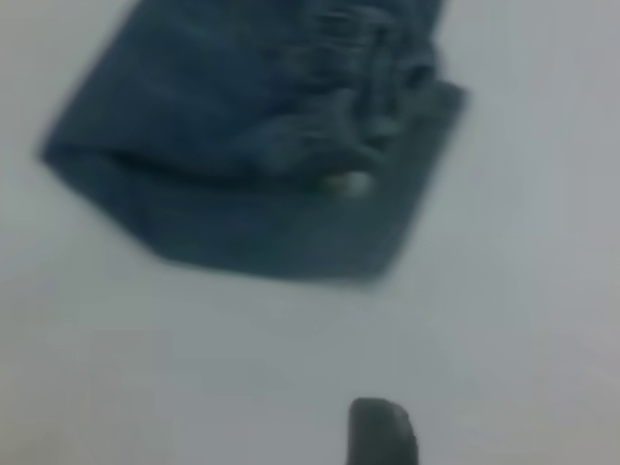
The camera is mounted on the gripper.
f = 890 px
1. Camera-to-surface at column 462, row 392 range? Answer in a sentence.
The surface at column 462, row 392 is at a depth of 51 cm.
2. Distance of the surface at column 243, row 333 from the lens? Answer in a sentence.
The surface at column 243, row 333 appears at a camera distance of 53 cm.
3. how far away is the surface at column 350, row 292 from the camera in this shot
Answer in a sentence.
Measured from the camera, the surface at column 350, row 292 is 55 cm away.
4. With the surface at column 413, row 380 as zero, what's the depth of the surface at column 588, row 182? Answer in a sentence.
The difference in camera distance, the surface at column 588, row 182 minus the surface at column 413, row 380, is 9 cm.
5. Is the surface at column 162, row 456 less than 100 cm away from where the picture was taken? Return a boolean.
True
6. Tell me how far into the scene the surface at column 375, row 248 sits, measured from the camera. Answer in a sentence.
The surface at column 375, row 248 sits 55 cm from the camera.
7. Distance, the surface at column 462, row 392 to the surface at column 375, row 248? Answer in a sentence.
A straight line from the surface at column 462, row 392 to the surface at column 375, row 248 would be 10 cm long.
